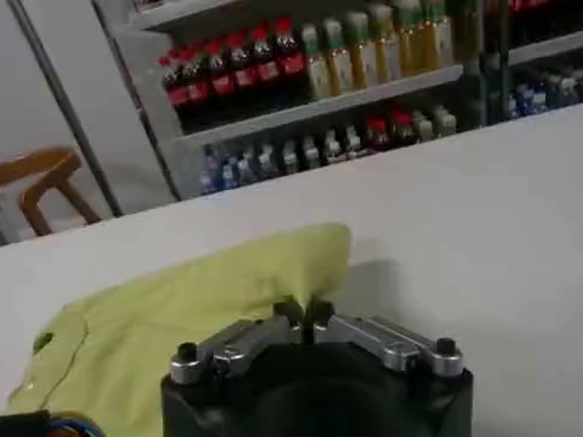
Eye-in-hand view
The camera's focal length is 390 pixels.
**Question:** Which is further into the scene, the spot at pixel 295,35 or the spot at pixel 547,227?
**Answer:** the spot at pixel 295,35

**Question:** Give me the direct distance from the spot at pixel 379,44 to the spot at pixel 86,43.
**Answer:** approx. 127.1 centimeters

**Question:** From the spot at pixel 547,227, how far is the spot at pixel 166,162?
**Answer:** approx. 107.5 centimeters

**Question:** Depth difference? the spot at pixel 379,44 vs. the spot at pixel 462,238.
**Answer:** approx. 81.8 centimeters

